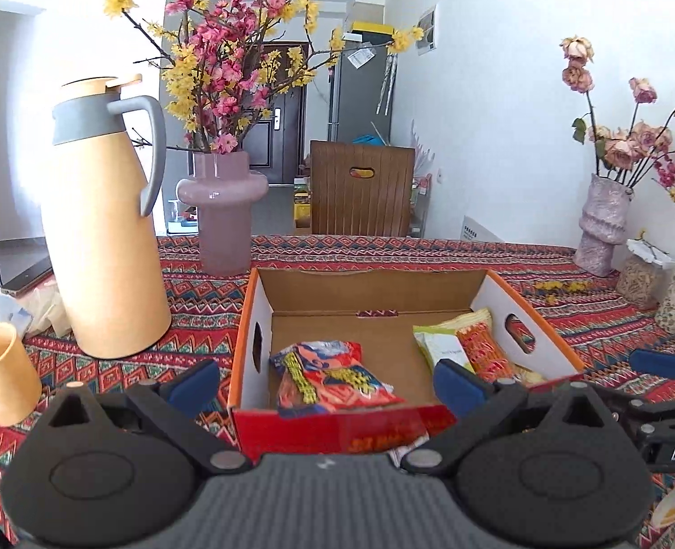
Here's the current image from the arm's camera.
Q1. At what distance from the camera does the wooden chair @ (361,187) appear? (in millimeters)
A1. about 1245 mm

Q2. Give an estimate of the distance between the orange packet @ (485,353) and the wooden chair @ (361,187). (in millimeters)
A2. about 988 mm

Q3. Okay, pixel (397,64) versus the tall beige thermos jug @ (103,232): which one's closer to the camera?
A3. the tall beige thermos jug @ (103,232)

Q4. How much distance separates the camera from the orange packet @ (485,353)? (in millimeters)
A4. about 355 mm

